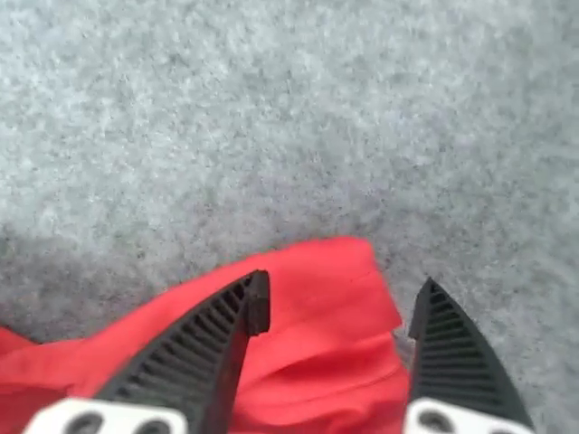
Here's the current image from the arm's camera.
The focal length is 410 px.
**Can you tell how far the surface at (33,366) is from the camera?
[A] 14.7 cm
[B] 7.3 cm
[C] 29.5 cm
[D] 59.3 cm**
A

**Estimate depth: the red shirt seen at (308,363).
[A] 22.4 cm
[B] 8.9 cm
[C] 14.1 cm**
C

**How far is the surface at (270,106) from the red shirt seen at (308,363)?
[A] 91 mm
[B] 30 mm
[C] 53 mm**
A

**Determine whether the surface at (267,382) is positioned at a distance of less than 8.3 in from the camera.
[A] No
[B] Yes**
B

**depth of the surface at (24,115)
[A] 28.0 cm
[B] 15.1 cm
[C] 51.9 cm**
B

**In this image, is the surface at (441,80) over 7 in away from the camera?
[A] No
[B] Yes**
A

